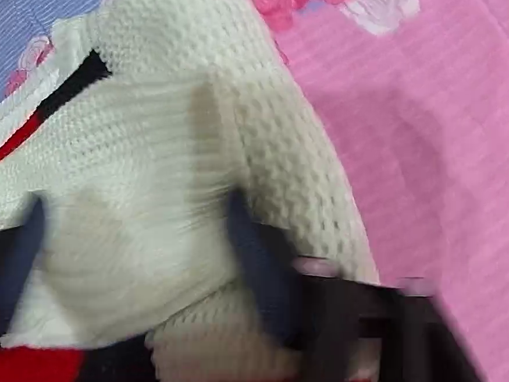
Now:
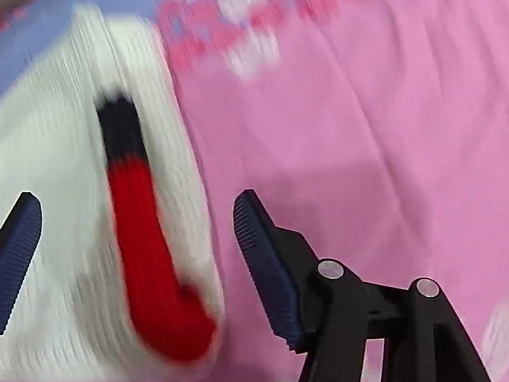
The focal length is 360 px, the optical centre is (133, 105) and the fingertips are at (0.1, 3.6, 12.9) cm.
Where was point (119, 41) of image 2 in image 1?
out of view
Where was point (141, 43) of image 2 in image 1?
out of view
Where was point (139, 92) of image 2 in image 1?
[231, 50]
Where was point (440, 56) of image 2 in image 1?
out of view
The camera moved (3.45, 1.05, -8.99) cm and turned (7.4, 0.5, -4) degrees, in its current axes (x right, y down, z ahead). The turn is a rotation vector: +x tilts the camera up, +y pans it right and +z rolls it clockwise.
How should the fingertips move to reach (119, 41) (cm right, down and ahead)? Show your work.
In image 1: out of view, so can't triangulate
Depth by eye ≈ 23.9 cm
Right of the camera = (x - centre x) * depth / focal length = (119 - 133) * 23.9 / 360 = -0.9 cm
Down from the camera = (y - centre y) * depth / focal length = (41 - 105) * 23.9 / 360 = -4.2 cm
Offset = (right, down, depth) - fingertips = (-0.9, -4.2, 23.9) - (0.1, 3.6, 12.9) = (-1.0, -7.8, 11.0) cm
Is that point where the fingertips would close? no
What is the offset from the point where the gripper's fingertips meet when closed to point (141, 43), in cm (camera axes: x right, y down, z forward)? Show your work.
In image 1: out of view, so can't triangulate
Depth by eye ≈ 24.1 cm
Right of the camera = (x - centre x) * depth / focal length = (141 - 133) * 24.1 / 360 = 0.5 cm
Down from the camera = (y - centre y) * depth / focal length = (43 - 105) * 24.1 / 360 = -4.2 cm
Offset = (right, down, depth) - fingertips = (0.5, -4.2, 24.1) - (0.1, 3.6, 12.9) = (0.4, -7.8, 11.2) cm
Is that point where the fingertips would close? no
